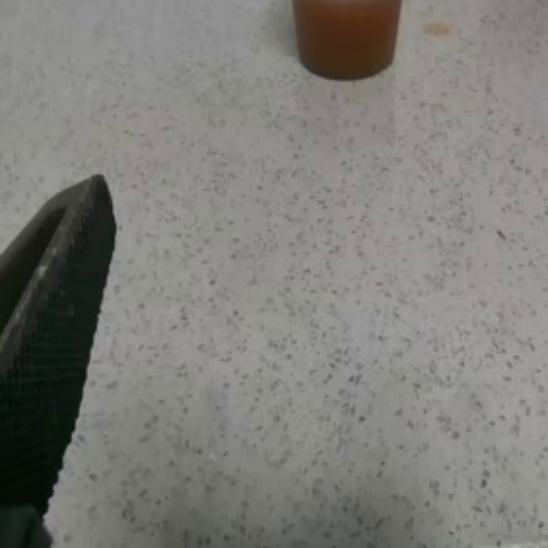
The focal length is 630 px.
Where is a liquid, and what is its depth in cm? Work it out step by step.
Location: (344, 6)
Edge pixels: (296, 17), (399, 17)
Span in the image = 399 - 296 = 103 px
True span ≈ 6.9 cm
Depth = focal length · true span / span in the image = 630 · 6.9 / 103 = 42.2 cm
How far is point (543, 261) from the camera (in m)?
0.32
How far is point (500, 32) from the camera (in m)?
0.48
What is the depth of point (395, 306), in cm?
30.9
